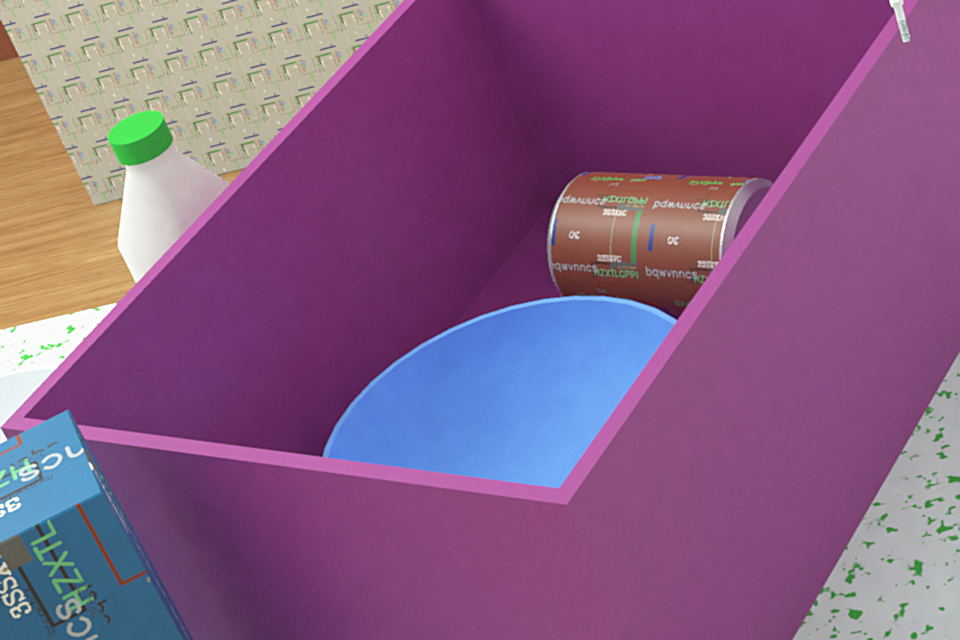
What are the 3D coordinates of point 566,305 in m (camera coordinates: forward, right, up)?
(1.174, 0.043, 0.007)

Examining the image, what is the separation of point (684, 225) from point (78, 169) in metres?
2.361

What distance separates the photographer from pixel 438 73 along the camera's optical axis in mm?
1275

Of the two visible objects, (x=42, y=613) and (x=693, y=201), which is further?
(x=693, y=201)

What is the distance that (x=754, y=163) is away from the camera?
4.152ft

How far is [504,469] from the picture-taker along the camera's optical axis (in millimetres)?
1174

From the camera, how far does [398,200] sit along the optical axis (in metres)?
1.254

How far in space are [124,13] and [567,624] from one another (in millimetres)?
2472

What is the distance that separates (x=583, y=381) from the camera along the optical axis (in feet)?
3.871

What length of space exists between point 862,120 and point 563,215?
0.222m

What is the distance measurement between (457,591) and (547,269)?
40.0cm

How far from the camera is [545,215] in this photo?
53.68 inches

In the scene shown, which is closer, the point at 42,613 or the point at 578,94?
the point at 42,613

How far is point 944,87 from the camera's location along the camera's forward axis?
3.641 feet

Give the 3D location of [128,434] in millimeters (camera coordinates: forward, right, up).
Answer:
(1006, -149, -49)

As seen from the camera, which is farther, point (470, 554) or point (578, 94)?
point (578, 94)

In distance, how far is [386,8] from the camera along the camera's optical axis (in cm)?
323.4
